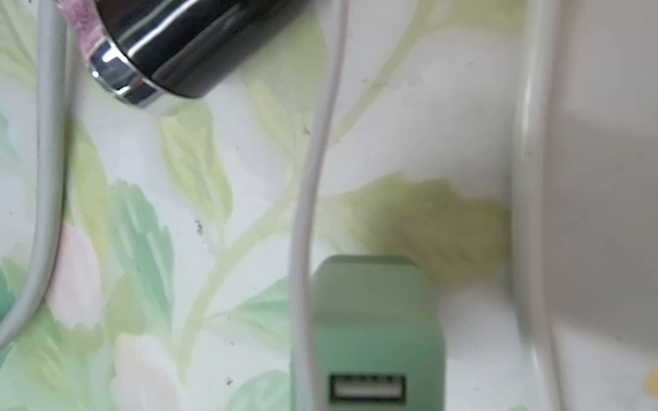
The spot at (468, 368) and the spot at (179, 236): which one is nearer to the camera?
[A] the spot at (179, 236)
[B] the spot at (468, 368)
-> B
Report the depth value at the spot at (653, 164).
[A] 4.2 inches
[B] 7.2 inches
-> A
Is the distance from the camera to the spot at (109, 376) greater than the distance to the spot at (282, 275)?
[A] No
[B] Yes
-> B
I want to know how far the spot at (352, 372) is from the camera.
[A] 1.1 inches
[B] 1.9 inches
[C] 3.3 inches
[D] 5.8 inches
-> C
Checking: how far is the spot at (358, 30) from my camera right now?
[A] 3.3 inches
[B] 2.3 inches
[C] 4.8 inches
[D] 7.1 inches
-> C
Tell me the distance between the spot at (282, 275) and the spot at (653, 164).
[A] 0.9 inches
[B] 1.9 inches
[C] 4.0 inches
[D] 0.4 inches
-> C
